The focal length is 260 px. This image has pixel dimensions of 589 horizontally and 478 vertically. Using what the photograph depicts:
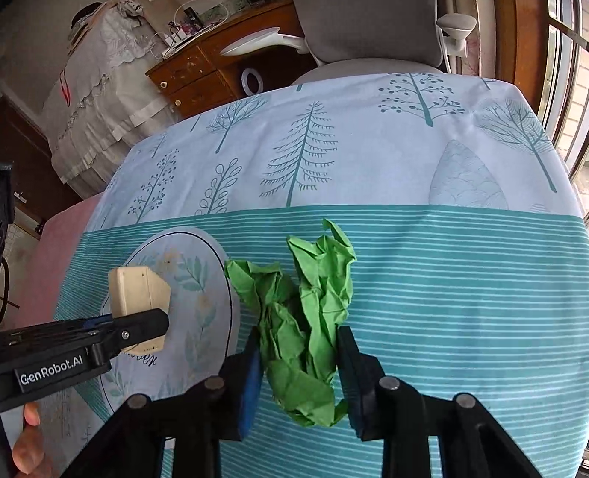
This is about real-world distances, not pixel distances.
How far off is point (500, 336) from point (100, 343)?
0.20 metres

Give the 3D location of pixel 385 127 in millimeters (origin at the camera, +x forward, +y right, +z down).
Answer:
(203, 78, -99)

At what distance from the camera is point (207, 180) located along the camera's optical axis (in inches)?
10.19

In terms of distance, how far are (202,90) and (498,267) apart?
1231mm

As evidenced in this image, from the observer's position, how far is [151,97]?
1039 millimetres

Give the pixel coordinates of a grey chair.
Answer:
[360,14]

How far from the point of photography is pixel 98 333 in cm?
9.1

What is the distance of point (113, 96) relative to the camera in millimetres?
916

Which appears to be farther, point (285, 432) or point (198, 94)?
point (198, 94)

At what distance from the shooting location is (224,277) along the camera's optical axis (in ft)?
0.61

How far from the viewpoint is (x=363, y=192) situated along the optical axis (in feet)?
0.58

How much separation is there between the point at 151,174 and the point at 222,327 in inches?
10.98

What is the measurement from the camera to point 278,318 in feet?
0.31

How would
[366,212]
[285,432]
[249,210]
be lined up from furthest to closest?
[249,210] > [366,212] > [285,432]

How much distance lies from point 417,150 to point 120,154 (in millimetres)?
1649

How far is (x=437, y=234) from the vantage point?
0.467ft

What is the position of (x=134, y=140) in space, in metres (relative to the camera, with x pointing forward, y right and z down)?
(1.172, -0.874, -0.561)

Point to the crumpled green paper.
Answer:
[304,313]

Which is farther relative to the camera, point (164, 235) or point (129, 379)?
point (164, 235)
